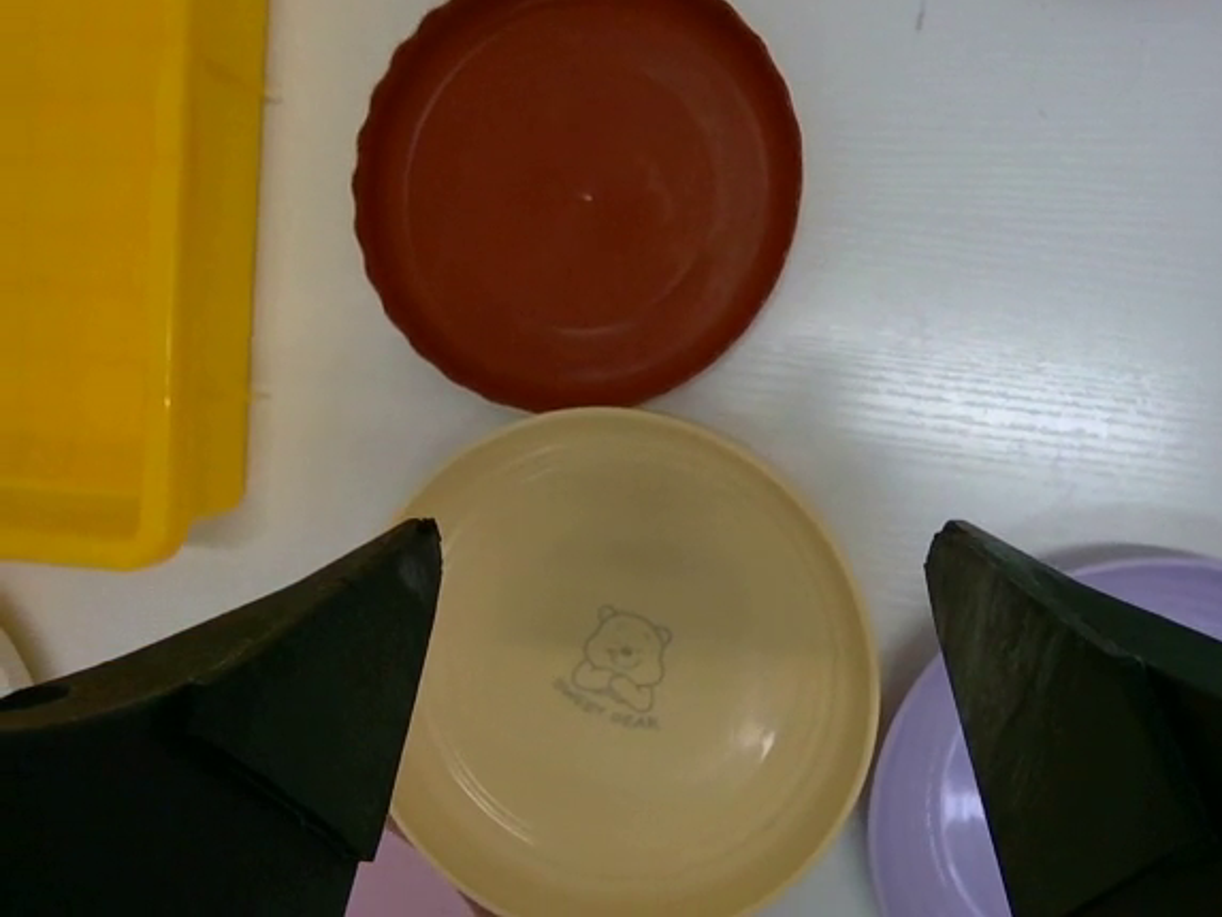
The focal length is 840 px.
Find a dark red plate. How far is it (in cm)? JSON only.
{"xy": [576, 186], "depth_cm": 32.8}
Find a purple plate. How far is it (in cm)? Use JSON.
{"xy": [935, 869], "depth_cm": 30.6}
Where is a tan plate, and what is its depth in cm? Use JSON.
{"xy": [642, 734], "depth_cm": 32.5}
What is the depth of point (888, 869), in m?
0.301
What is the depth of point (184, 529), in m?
0.302
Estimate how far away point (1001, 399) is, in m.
0.309
